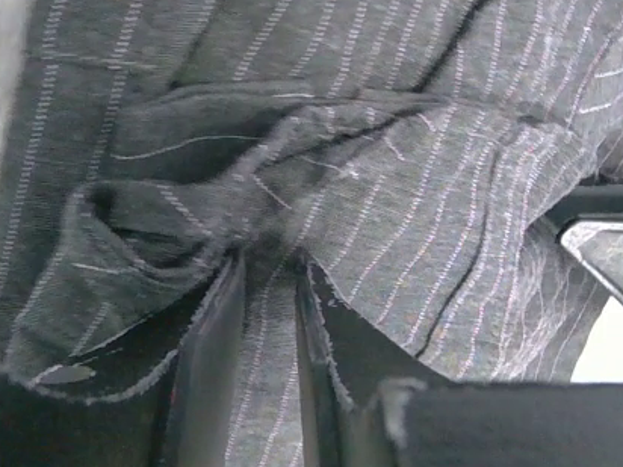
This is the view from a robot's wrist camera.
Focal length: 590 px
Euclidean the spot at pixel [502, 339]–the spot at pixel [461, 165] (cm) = 8.4
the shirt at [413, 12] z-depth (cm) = 14.7
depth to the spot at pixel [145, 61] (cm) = 11.5
